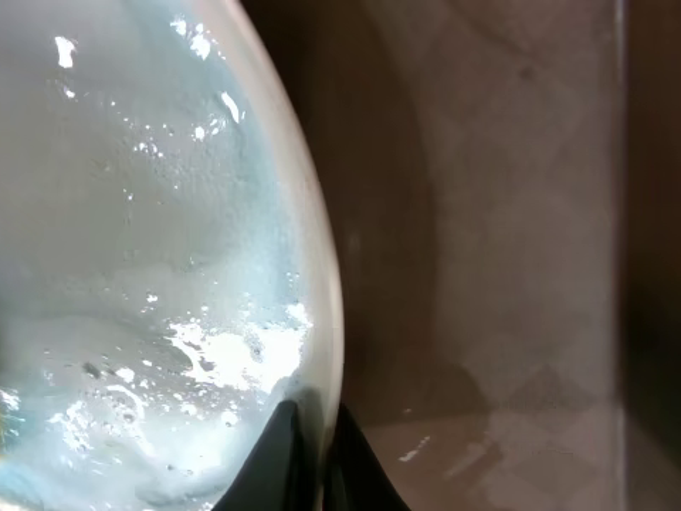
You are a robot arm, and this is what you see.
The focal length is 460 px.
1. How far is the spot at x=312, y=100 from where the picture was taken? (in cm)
8 centimeters
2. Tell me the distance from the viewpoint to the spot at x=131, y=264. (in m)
0.09 meters
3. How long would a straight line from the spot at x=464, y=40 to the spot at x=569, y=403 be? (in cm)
7 centimeters
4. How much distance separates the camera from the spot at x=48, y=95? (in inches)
3 inches
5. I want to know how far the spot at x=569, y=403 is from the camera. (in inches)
4 inches
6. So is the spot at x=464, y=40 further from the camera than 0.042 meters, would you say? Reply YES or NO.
YES
